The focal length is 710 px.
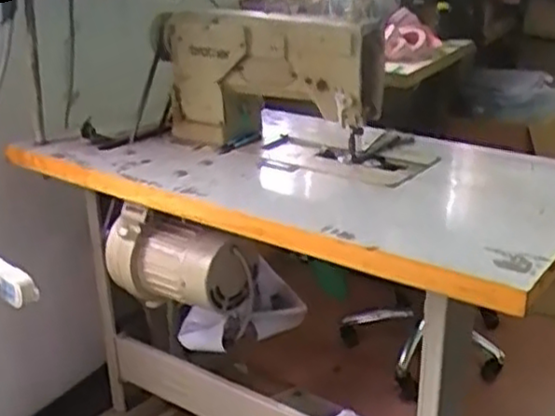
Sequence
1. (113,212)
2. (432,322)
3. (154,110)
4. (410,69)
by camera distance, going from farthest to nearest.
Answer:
(410,69) > (154,110) > (113,212) > (432,322)

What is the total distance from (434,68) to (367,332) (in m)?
0.837

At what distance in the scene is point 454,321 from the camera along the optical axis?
3.358ft

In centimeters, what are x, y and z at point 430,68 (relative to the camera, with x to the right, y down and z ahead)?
(45.9, -41.9, 210.7)

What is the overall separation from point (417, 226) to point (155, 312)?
613mm

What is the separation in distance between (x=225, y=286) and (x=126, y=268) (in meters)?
0.168

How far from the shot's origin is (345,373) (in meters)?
1.761

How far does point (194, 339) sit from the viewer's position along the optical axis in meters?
1.391

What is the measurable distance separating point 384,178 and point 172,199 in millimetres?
358

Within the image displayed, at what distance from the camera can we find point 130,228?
1.184m

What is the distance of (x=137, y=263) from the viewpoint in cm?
124.4

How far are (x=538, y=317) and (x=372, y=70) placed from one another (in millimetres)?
959

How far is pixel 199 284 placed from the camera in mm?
1224

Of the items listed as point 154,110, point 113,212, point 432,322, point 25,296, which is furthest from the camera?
point 154,110

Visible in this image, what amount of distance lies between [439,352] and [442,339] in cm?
2.6

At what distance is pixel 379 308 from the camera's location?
186.8cm

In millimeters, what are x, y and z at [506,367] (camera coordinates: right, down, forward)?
(570, 399, 1743)

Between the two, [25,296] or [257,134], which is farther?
[257,134]

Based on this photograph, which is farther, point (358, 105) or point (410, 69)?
point (410, 69)

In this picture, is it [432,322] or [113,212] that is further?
[113,212]

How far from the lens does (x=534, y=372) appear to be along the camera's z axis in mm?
1744

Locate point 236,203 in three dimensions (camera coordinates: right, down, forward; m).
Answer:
(-0.069, -0.007, 1.190)

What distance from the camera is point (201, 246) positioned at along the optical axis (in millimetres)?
1184
